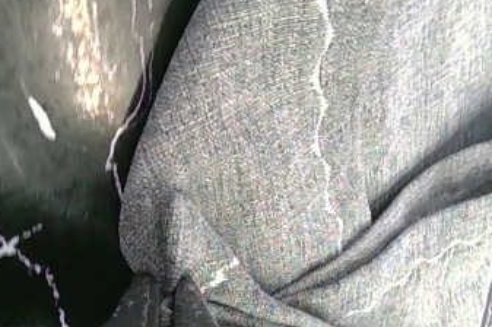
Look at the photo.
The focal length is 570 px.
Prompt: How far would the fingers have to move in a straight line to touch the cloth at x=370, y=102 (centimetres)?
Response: 10.2cm

